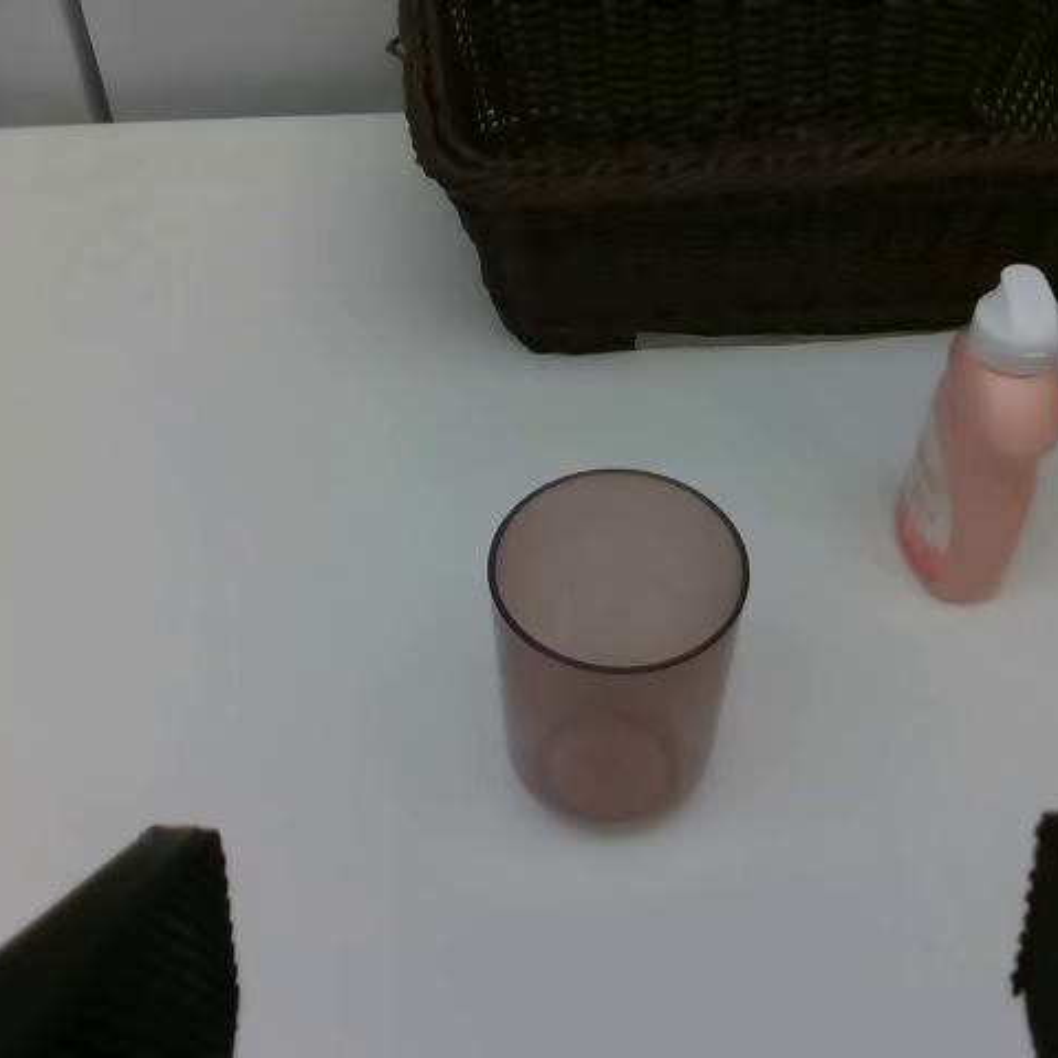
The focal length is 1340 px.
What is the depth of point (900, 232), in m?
0.508
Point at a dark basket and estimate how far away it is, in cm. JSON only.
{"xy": [677, 166], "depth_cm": 46.8}
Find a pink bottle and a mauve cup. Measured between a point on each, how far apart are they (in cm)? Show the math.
Pink bottle: pixel (997, 413), depth ≈ 41.3 cm
Mauve cup: pixel (618, 571), depth ≈ 39.9 cm
Gap across the image ≈ 12.6 cm
Depth gap = 41.3 − 39.9 = 1.4 cm
Total distance = √(gap across the image² + depth gap²) = √(12.6² + 1.4²) = 12.7 cm
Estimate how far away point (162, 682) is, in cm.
44.3
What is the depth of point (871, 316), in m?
0.551
